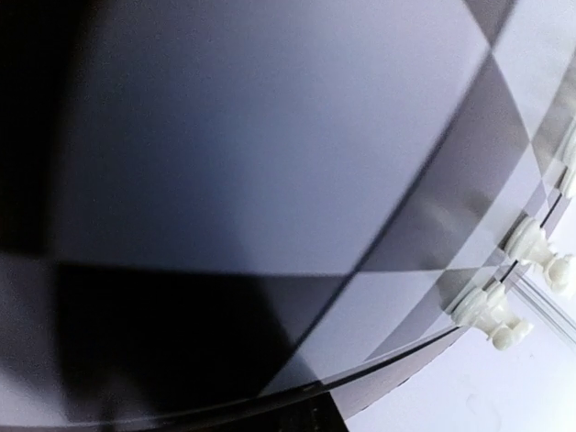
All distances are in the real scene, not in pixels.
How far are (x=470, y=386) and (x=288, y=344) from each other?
44.2 centimetres

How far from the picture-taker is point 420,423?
0.304 metres

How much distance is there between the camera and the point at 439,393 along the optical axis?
335mm

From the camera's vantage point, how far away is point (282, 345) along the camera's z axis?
2.07 inches

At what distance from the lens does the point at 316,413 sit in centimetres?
6.7

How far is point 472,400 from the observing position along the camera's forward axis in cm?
32.3

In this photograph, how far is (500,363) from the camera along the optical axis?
0.364 meters

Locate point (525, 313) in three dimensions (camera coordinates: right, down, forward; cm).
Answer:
(43.1, 17.9, 43.4)

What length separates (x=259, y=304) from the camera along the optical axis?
4.2 centimetres

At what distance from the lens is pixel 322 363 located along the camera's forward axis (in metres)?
0.069

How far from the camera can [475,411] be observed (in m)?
0.310

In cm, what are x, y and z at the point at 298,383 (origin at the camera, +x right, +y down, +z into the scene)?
(0.3, 4.2, 7.0)

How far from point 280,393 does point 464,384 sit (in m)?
0.419

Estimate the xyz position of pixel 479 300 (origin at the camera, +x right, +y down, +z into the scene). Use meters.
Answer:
(0.077, 0.034, 0.107)
